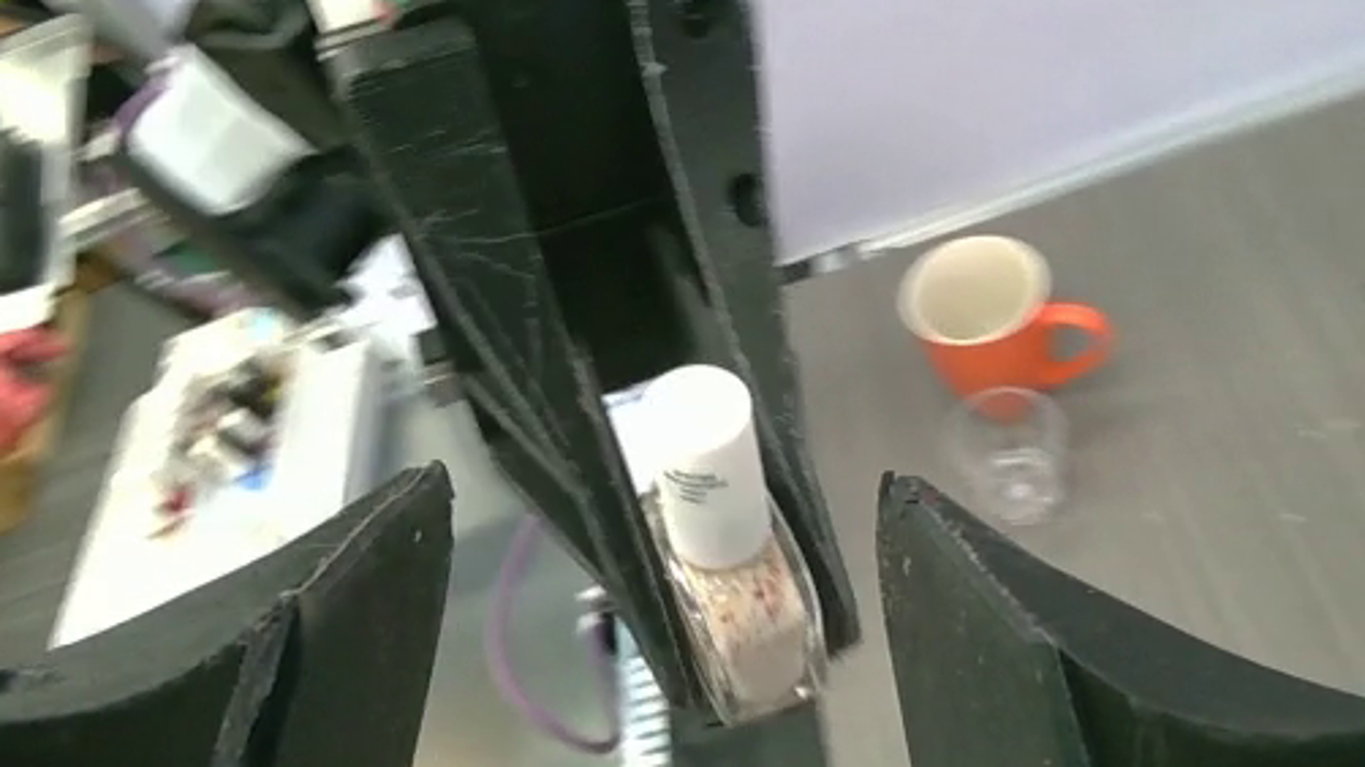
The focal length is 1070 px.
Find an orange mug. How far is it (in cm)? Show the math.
Pixel: (974, 300)
Opposite edges: (926, 254), (1062, 384)
Apparent size = sqrt((1062 - 926)**2 + (384 - 254)**2) = 188 px
True size ~ 11.8 cm
Distance from the camera = focal length * true size / apparent size = 1070 * 11.8 / 188 = 67.2 cm
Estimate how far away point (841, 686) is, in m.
0.64
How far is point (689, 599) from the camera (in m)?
0.17
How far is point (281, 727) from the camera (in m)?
0.09
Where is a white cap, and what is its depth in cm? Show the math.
Pixel: (713, 496)
Opposite edges: (657, 477), (756, 458)
Apparent size = sqrt((756 - 657)**2 + (477 - 458)**2) = 101 px
True size ~ 1.5 cm
Distance from the camera = focal length * true size / apparent size = 1070 * 1.5 / 101 = 15.9 cm
